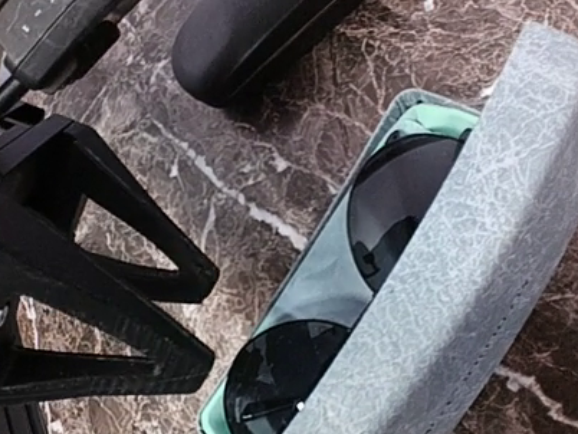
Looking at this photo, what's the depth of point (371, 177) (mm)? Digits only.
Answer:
180
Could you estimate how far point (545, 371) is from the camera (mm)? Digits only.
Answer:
142
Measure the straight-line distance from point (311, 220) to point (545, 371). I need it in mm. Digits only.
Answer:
112
